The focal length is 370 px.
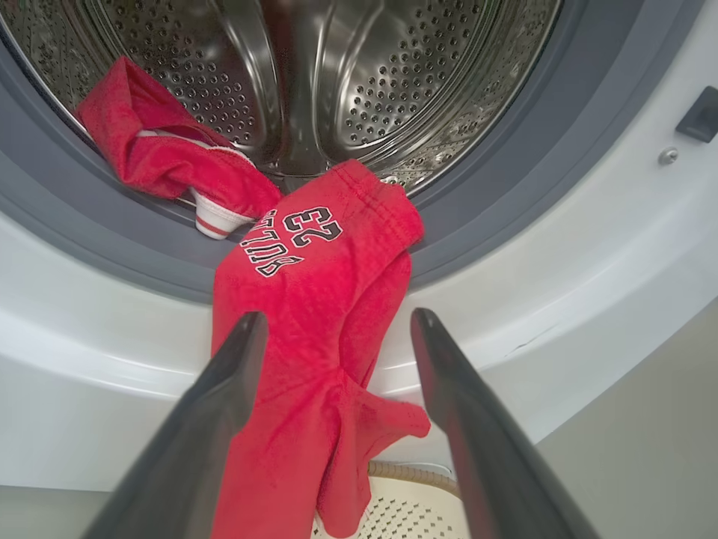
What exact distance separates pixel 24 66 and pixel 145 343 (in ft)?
0.581

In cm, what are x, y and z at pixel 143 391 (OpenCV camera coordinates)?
(-15.0, 8.6, 24.6)

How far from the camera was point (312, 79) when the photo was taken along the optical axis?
1.501ft

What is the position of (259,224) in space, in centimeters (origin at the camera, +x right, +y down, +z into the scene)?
(-6.2, -2.8, 22.5)

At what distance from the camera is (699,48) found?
0.154 metres

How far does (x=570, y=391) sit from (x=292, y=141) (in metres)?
0.443

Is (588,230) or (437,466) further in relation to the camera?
(437,466)

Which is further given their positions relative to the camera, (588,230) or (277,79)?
(277,79)

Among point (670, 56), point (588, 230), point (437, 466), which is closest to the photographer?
point (670, 56)

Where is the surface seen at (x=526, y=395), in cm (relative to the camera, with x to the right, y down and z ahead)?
(13.4, 10.1, 30.1)

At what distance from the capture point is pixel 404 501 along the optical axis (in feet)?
1.205

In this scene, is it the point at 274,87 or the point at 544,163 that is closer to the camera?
the point at 544,163

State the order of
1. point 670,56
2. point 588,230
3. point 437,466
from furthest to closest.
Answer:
point 437,466 → point 588,230 → point 670,56

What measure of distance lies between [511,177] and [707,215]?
108mm

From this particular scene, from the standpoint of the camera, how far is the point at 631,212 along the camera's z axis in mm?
207

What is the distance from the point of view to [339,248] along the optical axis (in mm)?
206

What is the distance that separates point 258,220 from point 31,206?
0.125 metres

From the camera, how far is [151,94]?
0.259 meters

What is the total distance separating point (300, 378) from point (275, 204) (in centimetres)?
12.2

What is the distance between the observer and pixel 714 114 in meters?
0.173

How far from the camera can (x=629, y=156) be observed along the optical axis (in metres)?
0.185

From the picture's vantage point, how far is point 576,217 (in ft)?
0.684

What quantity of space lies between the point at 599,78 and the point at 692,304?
173mm
